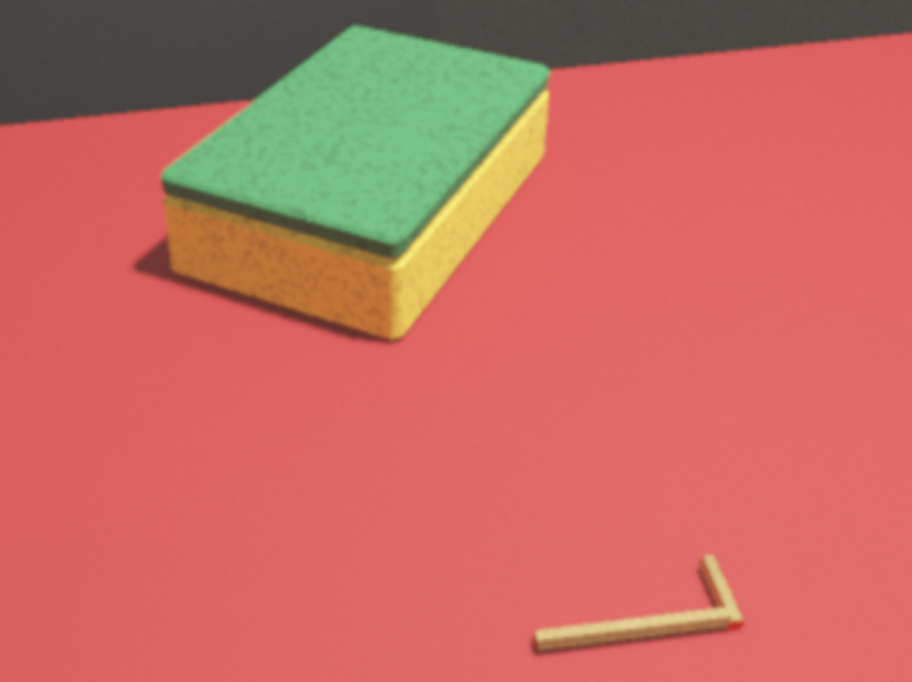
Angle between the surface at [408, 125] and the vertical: 90 deg
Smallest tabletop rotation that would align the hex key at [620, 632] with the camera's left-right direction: 10 deg
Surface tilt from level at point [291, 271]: 90 deg
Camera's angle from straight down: 51 deg
